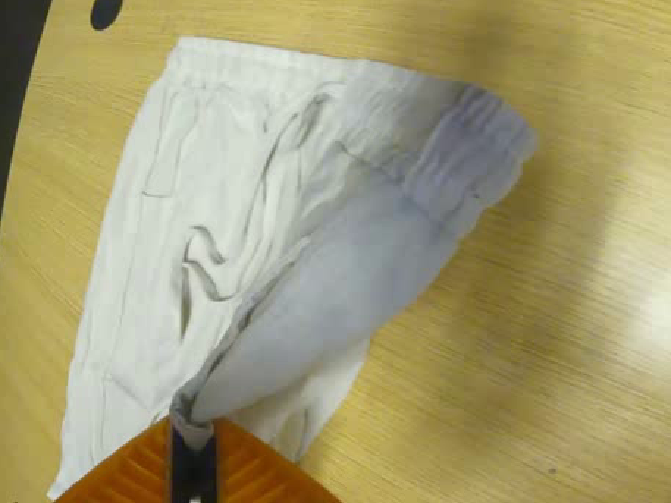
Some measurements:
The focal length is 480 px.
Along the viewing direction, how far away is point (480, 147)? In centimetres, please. About 20.6 cm.
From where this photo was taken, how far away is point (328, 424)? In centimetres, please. About 27.9 cm.
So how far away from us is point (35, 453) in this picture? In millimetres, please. About 489 mm.
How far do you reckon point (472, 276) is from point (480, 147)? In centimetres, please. About 7.3 cm.
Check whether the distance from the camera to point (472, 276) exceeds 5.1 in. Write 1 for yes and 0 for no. 1
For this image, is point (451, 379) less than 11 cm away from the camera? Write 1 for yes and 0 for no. 0
